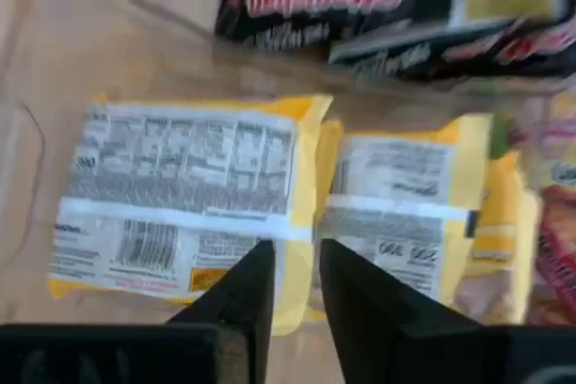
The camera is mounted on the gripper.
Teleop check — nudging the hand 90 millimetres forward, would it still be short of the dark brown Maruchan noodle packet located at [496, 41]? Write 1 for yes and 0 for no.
1
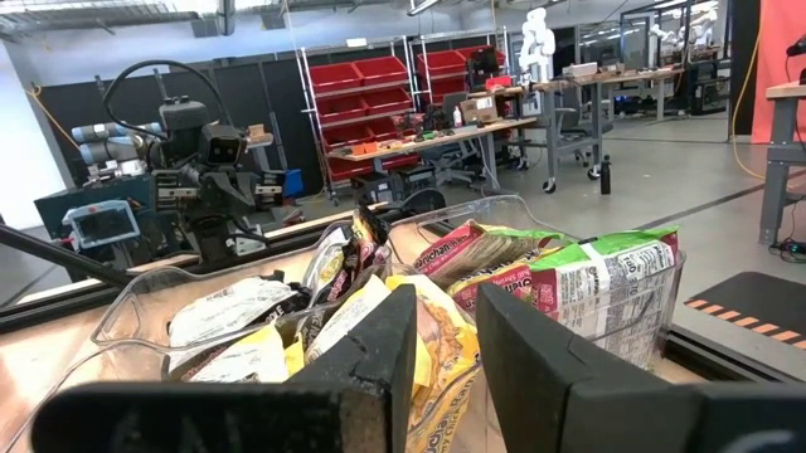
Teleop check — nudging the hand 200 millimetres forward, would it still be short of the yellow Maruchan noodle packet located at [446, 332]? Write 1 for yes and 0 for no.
0
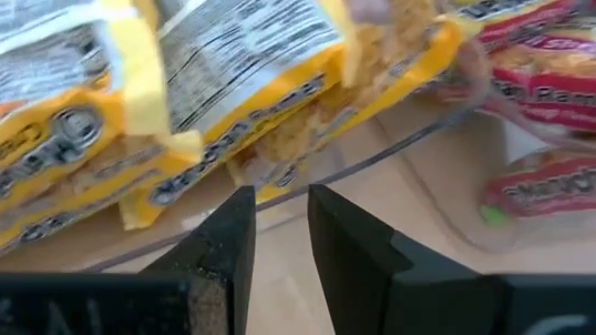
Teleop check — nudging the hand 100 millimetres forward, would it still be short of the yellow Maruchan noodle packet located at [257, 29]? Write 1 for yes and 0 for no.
0
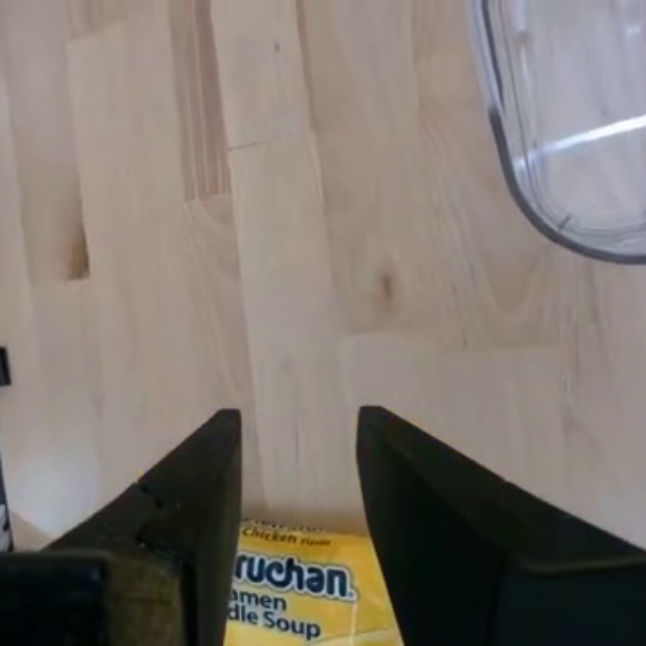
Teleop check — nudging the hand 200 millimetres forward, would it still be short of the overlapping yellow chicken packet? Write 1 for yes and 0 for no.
0
